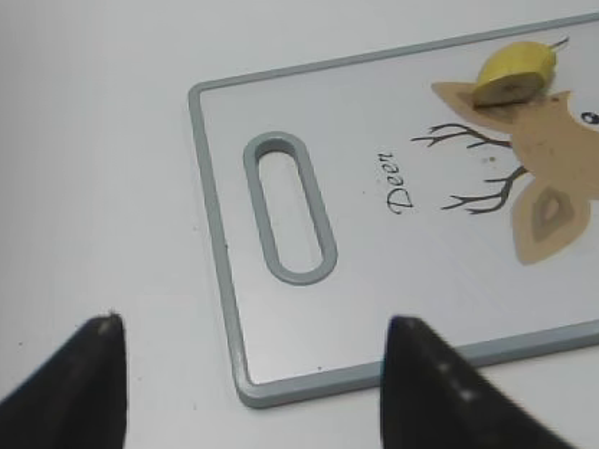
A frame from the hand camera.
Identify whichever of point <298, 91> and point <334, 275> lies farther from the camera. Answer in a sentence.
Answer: Point <298, 91> is the more distant one.
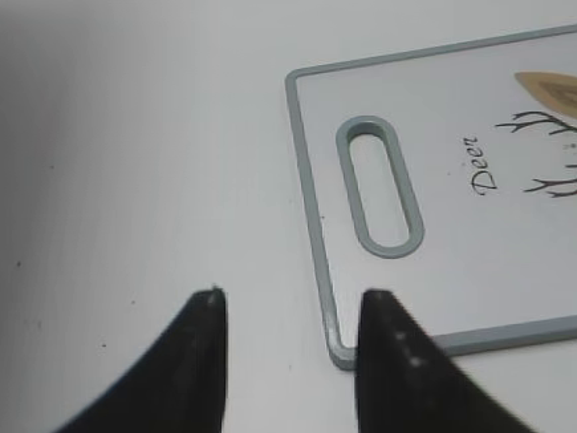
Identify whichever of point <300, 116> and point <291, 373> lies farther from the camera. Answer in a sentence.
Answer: Point <300, 116> is the more distant one.
